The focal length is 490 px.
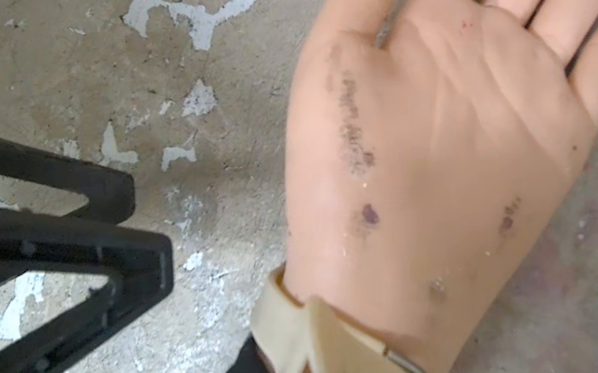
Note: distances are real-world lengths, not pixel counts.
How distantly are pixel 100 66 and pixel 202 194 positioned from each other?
2.97 inches

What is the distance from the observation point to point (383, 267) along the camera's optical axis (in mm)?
126

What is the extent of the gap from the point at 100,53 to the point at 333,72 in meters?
0.14

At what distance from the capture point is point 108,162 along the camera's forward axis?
21.4 cm

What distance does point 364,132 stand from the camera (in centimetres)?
12.7

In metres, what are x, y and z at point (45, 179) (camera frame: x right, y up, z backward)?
(-0.083, 0.003, -0.170)

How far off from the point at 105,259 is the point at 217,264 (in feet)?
0.25

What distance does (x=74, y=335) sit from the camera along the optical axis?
12.3 cm

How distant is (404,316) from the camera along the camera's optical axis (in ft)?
0.41

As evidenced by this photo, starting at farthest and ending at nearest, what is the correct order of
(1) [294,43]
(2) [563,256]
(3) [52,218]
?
(1) [294,43]
(2) [563,256]
(3) [52,218]

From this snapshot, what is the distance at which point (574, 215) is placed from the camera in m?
0.15

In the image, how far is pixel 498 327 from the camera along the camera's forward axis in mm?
159

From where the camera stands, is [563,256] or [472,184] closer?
[472,184]

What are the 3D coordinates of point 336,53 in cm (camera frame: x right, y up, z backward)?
(1.0, 3.3, -12.8)

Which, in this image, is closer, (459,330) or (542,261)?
(459,330)

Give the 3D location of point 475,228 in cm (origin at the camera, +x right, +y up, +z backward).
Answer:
(4.8, -1.0, -13.1)

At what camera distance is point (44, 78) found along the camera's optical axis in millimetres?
230

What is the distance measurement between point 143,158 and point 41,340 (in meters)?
0.10

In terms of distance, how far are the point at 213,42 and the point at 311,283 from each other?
0.374 ft

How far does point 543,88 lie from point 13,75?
227 millimetres

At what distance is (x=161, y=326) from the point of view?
20.0 cm

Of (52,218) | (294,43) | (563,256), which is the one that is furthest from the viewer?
(294,43)
